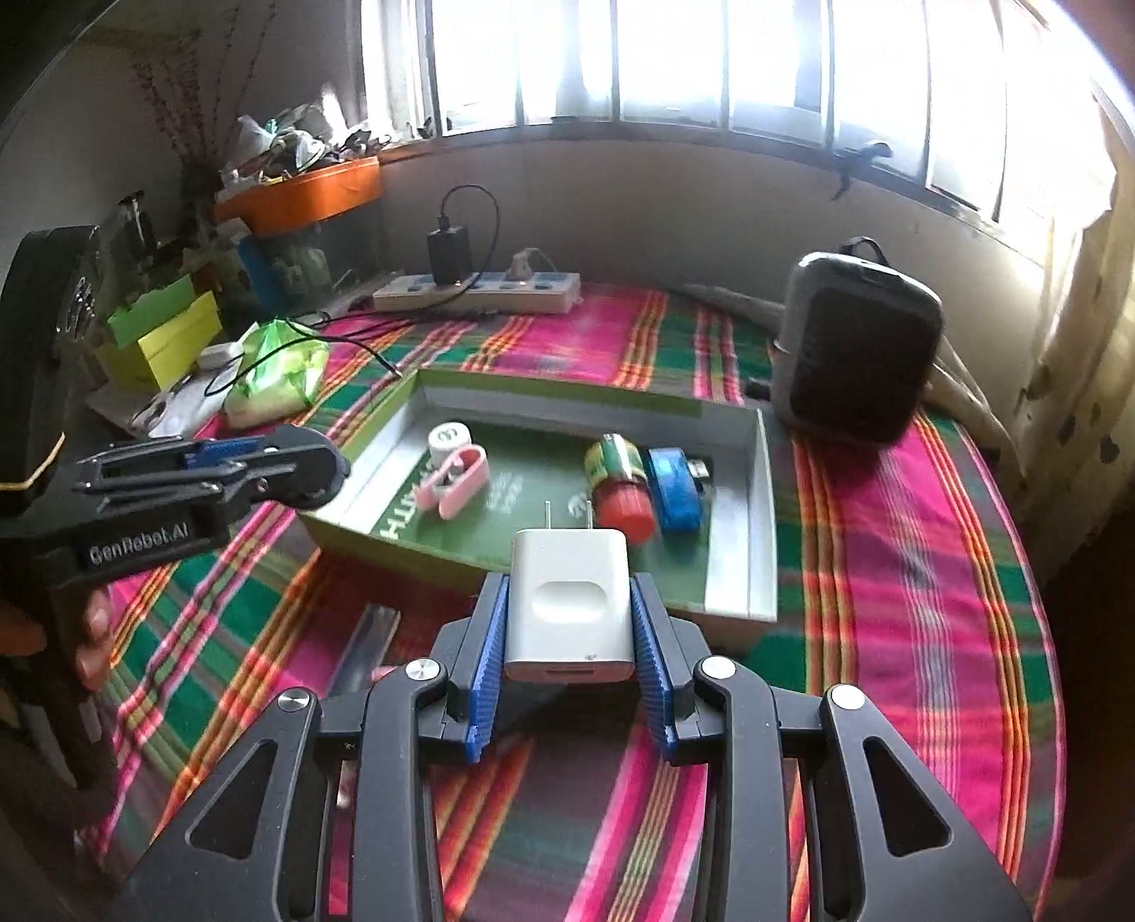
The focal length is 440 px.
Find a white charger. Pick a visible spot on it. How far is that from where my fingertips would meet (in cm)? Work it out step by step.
Where the fingertips would meet: at (568, 596), depth ~ 12.9 cm
White charger: at (569, 584), depth ~ 11.0 cm
Forward = object depth - fingertip depth = 11.0 - 12.9 = -1.9 cm
Right of the fingertips ~ 0.0 cm
Down from the fingertips ~ -0.9 cm
Straight-line distance = sqrt(forward**2 + right**2 + down**2) = sqrt((-1.9)**2 + 0.0**2 + (-0.9)**2) = 2.1 cm
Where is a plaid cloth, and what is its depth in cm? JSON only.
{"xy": [908, 593], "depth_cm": 18.6}
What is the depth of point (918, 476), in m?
0.253
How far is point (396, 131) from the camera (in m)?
0.494
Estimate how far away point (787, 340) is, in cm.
25.7
